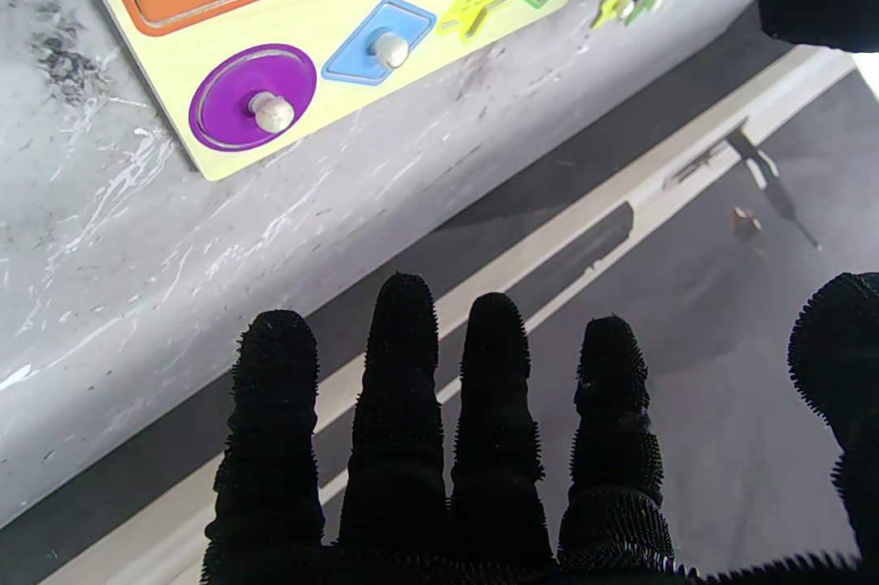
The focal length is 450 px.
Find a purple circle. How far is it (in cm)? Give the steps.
Position in the image: (270, 68)
Opposite edges: (197, 140), (306, 56)
Apparent size = √((306 - 197)² + (140 - 56)²) = 138 px
Physical size ≈ 4.9 cm
Distance from the camera = focal length · physical size / apparent size = 450 · 4.9 / 138 = 16.0 cm
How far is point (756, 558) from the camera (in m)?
0.615
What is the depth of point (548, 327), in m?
0.584
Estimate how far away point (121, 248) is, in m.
0.186
